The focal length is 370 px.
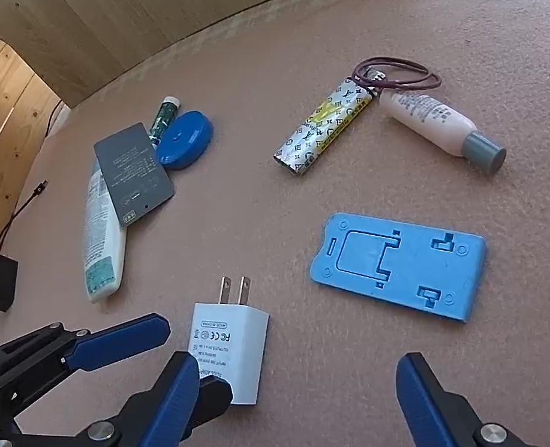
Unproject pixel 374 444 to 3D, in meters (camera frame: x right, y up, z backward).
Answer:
(0.041, -0.091, -0.130)

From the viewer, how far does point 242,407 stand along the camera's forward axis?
16.9 centimetres

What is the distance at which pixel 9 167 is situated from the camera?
20.82 inches

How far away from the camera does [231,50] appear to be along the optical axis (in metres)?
0.325

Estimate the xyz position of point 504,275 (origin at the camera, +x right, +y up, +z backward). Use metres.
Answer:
(0.095, -0.019, -0.131)

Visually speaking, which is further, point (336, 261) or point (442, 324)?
point (336, 261)

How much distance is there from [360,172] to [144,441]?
0.162 meters

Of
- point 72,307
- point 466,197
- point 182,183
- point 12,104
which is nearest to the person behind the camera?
point 466,197

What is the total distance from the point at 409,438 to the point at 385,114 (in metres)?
0.167

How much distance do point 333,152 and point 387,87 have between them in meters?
0.049

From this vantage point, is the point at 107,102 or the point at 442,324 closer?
the point at 442,324

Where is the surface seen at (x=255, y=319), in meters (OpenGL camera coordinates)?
(-0.009, -0.045, -0.171)

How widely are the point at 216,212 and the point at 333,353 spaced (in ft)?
0.395

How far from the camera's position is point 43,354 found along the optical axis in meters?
0.150

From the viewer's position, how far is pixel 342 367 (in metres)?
0.152

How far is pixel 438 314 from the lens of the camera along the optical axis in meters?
0.134

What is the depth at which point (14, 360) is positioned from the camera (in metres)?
0.145

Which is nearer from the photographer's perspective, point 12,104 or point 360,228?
point 360,228

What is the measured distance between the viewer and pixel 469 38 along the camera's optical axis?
0.625ft

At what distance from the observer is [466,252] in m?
0.137

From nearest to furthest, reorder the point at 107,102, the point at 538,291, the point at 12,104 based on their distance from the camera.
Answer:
the point at 538,291
the point at 107,102
the point at 12,104

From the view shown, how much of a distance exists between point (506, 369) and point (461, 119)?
112 mm

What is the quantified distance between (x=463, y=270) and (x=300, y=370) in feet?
0.283
